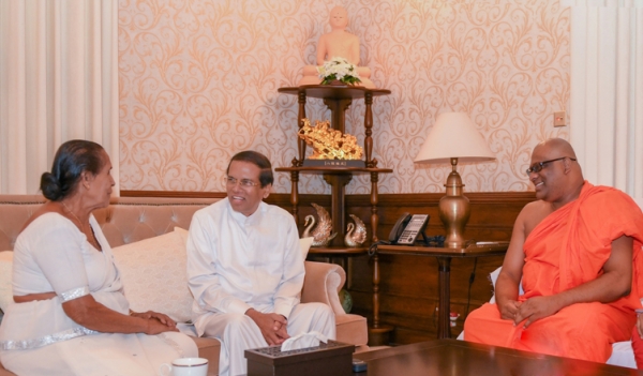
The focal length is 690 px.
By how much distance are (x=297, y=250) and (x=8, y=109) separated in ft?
6.03

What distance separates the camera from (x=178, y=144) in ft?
15.4

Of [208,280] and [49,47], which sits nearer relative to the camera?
[208,280]

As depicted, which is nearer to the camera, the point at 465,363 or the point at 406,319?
the point at 465,363

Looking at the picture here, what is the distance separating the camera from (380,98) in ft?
17.2

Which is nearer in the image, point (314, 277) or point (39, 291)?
point (39, 291)

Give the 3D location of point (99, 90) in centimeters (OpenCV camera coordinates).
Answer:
(-131, -58, 408)

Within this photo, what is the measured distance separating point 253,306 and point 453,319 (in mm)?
1813

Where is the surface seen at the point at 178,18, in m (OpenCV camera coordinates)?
(-0.97, -1.15, 4.69)

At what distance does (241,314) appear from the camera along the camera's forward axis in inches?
119

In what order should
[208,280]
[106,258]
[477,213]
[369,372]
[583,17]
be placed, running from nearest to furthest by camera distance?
[369,372]
[106,258]
[208,280]
[583,17]
[477,213]

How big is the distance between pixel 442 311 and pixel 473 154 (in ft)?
2.94

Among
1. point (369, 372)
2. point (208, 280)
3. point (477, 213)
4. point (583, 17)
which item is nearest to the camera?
point (369, 372)

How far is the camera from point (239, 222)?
131 inches

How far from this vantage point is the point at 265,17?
16.8 ft

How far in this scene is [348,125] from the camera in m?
5.45

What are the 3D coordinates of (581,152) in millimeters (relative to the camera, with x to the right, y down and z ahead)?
(1475, -201, 3916)

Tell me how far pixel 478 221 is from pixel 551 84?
0.99 m

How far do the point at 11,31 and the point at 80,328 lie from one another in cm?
217

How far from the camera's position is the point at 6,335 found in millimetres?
2303

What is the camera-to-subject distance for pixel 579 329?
9.12 feet

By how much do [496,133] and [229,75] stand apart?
1.90 meters

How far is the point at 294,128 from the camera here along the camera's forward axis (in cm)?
529
